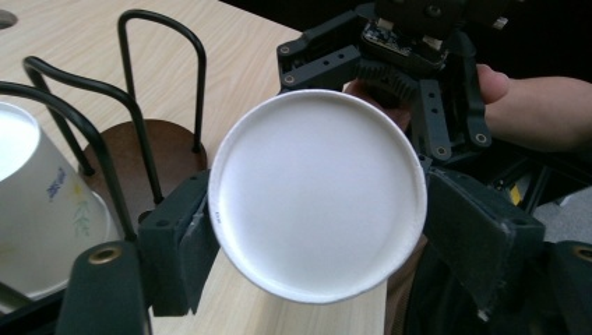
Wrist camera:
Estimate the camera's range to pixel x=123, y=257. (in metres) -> 0.064 metres.
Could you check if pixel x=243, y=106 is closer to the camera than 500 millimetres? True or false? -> True.
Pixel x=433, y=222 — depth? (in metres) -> 0.088 metres.
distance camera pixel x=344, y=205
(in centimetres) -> 8.3 centimetres.
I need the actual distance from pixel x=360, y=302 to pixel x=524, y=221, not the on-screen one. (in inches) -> 8.7 inches.
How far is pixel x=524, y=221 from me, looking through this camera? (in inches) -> 2.5 inches.
